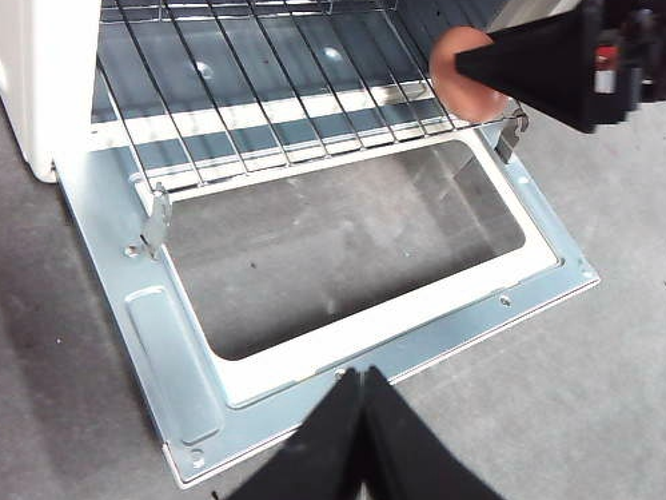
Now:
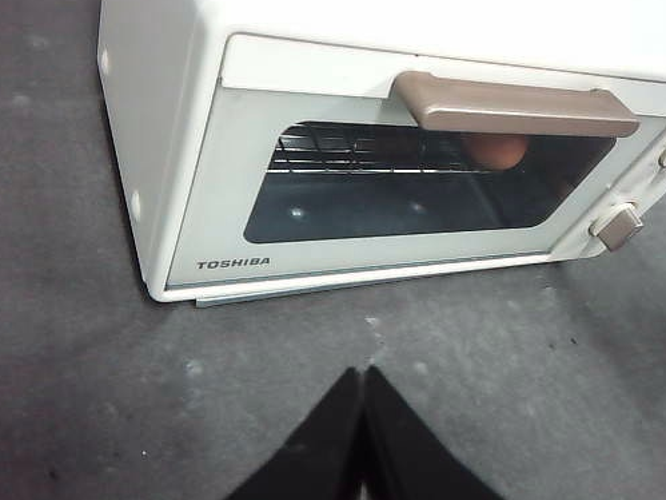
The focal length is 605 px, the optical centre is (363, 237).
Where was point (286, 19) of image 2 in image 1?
out of view
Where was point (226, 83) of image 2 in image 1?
out of view
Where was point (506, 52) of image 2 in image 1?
out of view
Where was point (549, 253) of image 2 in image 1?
hidden
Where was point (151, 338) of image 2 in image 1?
[48, 222]
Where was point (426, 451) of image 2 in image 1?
on the gripper
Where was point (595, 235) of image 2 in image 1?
hidden
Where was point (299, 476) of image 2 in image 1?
on the gripper
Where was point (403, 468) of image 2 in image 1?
on the gripper
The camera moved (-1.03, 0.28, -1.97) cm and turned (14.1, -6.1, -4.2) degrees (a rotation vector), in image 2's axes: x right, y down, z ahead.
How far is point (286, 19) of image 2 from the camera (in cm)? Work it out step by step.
Match in image 1: out of view, so can't triangulate
Estimated depth ≈ 22.0 cm
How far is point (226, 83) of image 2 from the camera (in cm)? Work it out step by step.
Match in image 1: out of view, so can't triangulate
Estimated depth ≈ 22.8 cm
